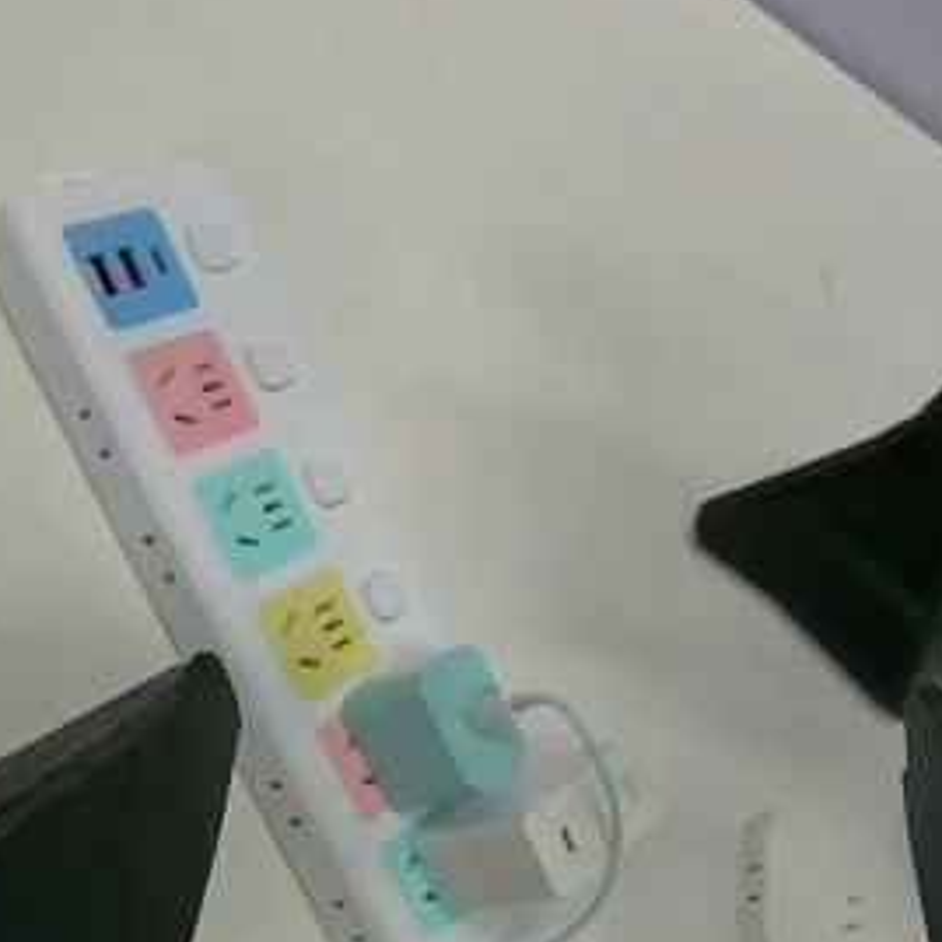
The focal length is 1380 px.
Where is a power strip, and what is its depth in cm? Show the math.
Location: (138, 288)
Endpoints: (165, 625), (384, 515)
Span in pixels = √((384 - 165)² + (625 - 515)²) = 245 px
True span ≈ 7.9 cm
Depth = focal length · true span / span in pixels = 1380 · 7.9 / 245 = 44.5 cm
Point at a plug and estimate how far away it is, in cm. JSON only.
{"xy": [527, 845], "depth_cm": 39.6}
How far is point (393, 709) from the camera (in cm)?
41.0
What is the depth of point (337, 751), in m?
0.421
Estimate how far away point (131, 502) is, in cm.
40.7
